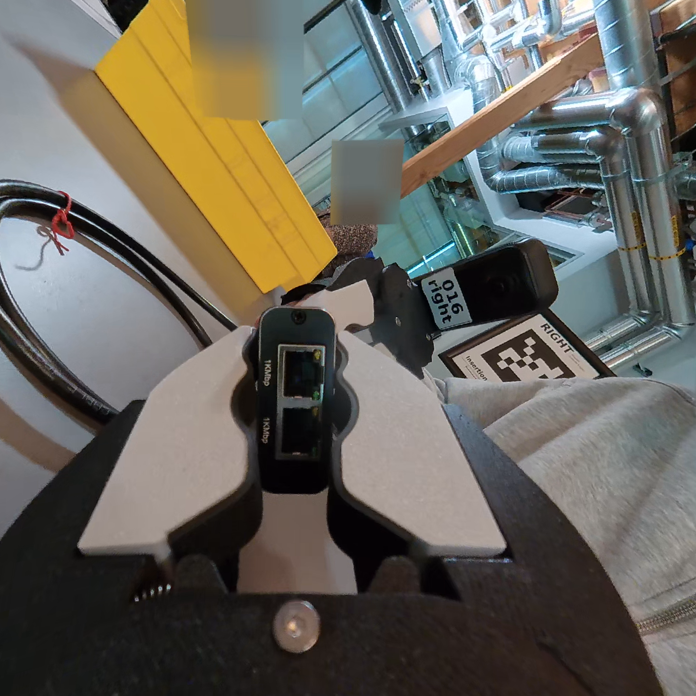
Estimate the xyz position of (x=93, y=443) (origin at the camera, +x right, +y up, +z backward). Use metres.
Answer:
(-0.053, -0.020, -0.075)

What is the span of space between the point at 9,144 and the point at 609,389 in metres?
0.51

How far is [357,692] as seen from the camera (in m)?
0.04

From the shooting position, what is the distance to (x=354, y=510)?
2.72 inches

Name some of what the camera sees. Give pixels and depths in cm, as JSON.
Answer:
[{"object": "small black switch", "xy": [297, 427], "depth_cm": 10.6}, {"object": "yellow bin", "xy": [209, 154], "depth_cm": 38.6}]

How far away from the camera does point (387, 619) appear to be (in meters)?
0.05

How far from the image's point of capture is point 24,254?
0.14 meters

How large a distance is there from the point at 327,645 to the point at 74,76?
41.1 cm

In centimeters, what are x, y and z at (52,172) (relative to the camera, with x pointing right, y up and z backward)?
(-15.5, 9.2, -19.1)

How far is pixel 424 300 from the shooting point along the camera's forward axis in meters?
0.30

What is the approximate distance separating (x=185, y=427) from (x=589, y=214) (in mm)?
4140

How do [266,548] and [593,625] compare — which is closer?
[593,625]

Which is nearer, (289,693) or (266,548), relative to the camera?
(289,693)

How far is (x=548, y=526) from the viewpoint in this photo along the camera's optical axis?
7.0 centimetres

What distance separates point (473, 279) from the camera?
0.868 ft

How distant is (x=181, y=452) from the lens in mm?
75

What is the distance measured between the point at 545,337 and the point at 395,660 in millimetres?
1107
